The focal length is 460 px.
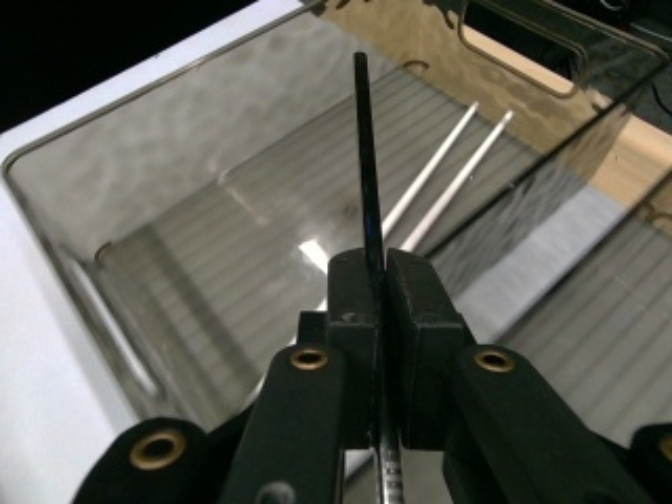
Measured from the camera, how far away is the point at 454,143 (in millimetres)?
283

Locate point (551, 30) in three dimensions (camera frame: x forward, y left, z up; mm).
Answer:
(239, -112, 116)

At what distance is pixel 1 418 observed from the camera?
20.8 centimetres

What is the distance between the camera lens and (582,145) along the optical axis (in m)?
0.197

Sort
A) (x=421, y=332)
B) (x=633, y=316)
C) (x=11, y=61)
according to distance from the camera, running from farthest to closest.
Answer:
(x=11, y=61) > (x=633, y=316) > (x=421, y=332)

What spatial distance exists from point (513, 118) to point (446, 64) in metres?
0.062

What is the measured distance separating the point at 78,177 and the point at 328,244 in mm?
128

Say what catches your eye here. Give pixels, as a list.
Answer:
- dark chopstick [366, 158]

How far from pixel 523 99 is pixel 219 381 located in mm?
237

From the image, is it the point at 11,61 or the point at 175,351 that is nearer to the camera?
the point at 175,351

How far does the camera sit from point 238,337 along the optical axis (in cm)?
22.3

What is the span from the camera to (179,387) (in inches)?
8.31

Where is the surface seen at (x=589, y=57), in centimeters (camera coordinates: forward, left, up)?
(23.3, -12.9, 9.9)

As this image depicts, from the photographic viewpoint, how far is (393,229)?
252 millimetres

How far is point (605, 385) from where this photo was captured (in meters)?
0.204

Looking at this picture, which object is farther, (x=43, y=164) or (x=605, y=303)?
(x=605, y=303)

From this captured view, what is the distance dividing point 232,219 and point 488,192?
0.484 feet

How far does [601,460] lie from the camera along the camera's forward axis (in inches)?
1.96
